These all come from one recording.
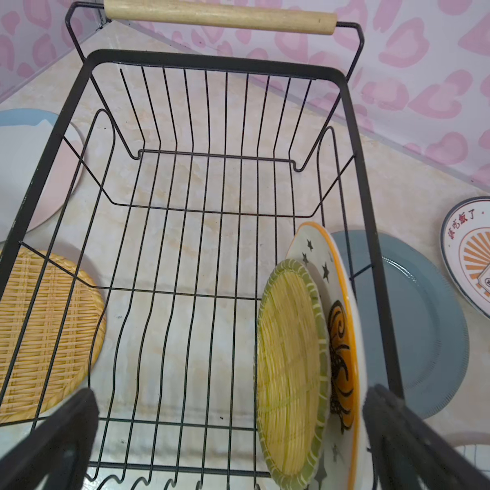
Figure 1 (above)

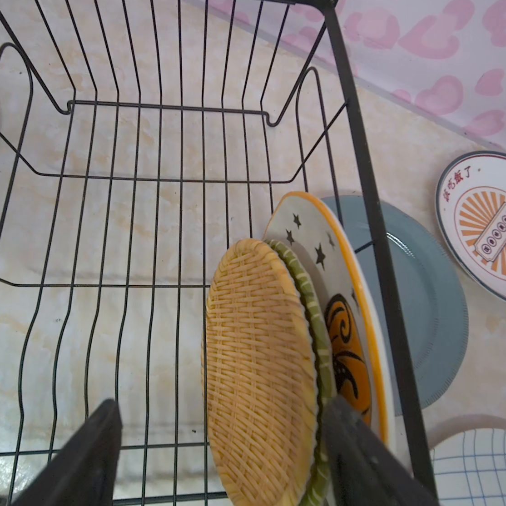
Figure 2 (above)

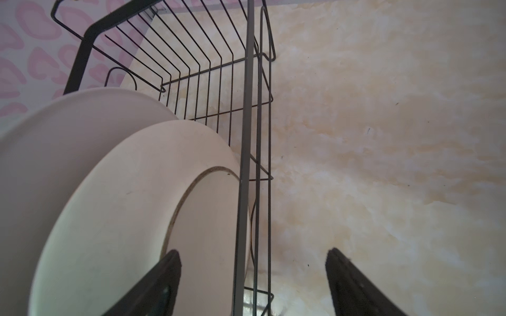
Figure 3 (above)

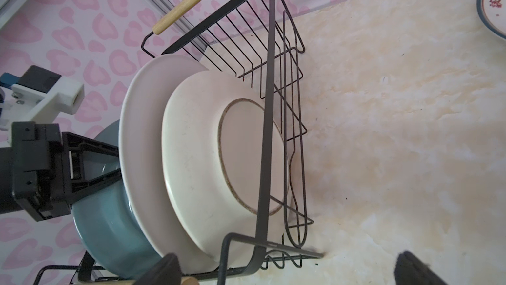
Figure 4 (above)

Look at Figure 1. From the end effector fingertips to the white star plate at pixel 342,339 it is 3.3 inches.
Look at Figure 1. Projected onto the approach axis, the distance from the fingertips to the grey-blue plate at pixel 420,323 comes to 8.3 inches.
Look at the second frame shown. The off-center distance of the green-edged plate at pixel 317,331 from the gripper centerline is 2.0 inches to the right.
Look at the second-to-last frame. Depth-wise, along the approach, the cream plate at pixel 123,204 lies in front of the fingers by 0.6 inches.
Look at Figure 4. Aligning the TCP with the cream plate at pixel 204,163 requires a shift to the left.
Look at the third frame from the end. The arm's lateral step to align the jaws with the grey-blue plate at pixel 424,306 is 9.2 inches to the right.
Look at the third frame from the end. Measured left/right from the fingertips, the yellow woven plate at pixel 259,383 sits 1.1 inches to the right.
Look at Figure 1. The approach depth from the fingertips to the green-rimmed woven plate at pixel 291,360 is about 3.5 inches.
